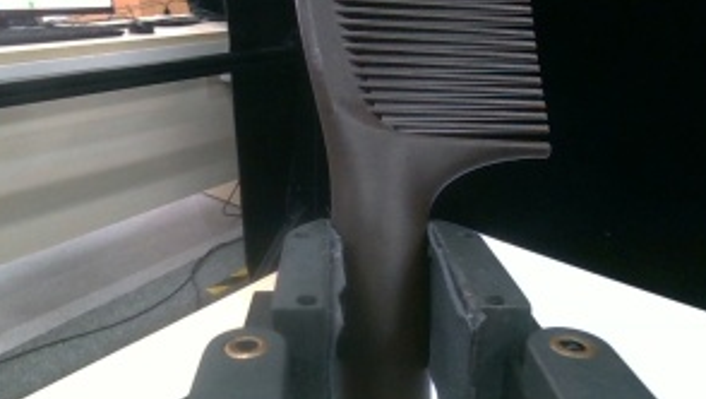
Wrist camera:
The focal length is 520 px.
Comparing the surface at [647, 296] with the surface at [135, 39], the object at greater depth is the surface at [135, 39].
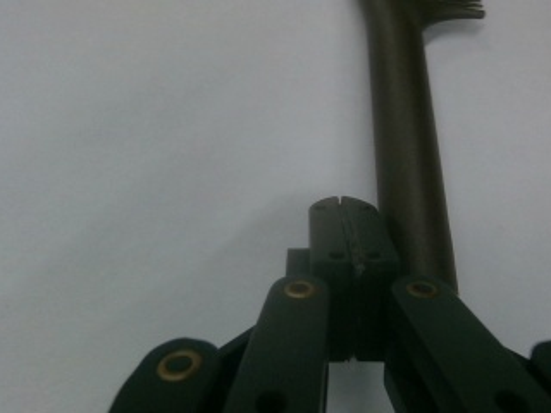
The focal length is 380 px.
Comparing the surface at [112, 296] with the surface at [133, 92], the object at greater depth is the surface at [133, 92].
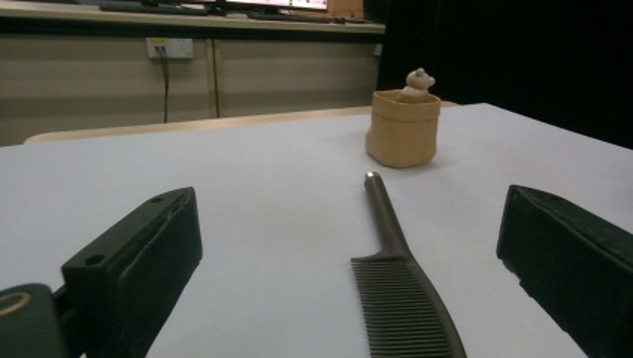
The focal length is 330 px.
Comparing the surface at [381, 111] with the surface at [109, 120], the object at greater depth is the surface at [109, 120].
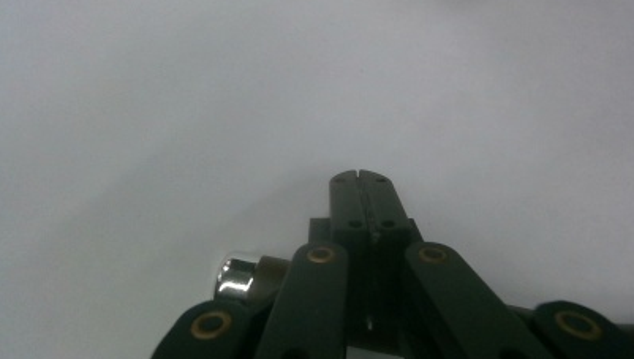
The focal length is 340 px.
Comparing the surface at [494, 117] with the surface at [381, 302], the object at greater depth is the surface at [494, 117].
